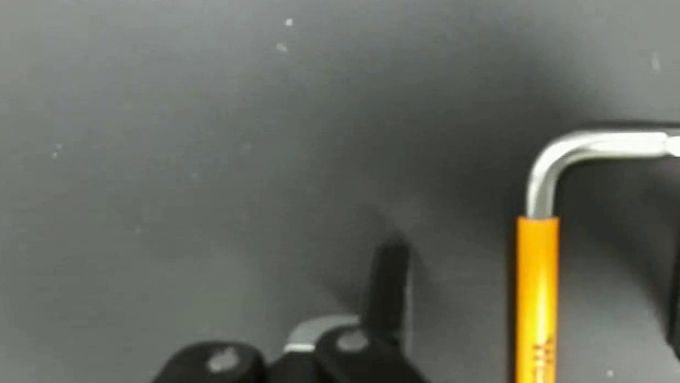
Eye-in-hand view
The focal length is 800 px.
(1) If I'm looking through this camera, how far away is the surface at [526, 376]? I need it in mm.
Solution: 165 mm.
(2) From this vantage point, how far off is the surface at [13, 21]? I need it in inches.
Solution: The surface at [13, 21] sits about 6.5 in away.
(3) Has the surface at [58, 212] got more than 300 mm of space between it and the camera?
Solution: No
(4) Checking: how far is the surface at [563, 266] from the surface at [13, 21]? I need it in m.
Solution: Just about 0.121 m.
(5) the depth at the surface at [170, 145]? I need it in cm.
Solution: Close to 16.7 cm.
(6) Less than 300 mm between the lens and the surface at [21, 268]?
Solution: Yes
